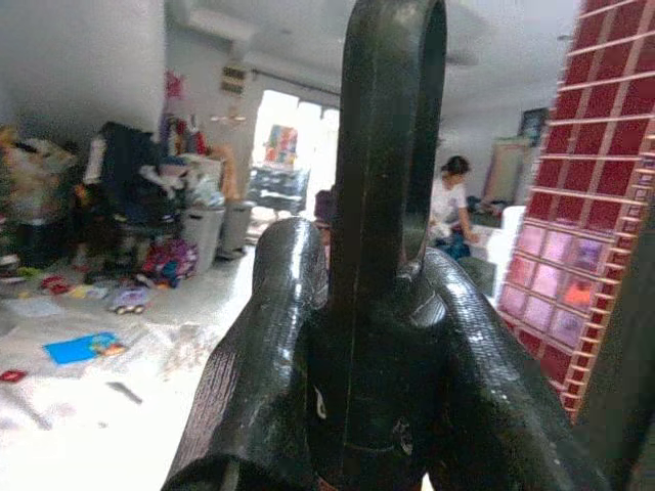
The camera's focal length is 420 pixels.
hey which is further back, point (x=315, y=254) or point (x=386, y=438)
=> point (x=315, y=254)
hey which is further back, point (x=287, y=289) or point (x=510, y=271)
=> point (x=510, y=271)
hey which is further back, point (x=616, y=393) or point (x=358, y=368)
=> point (x=616, y=393)
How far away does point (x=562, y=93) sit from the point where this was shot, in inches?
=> 23 inches
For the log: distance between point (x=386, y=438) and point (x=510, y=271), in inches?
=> 25 inches
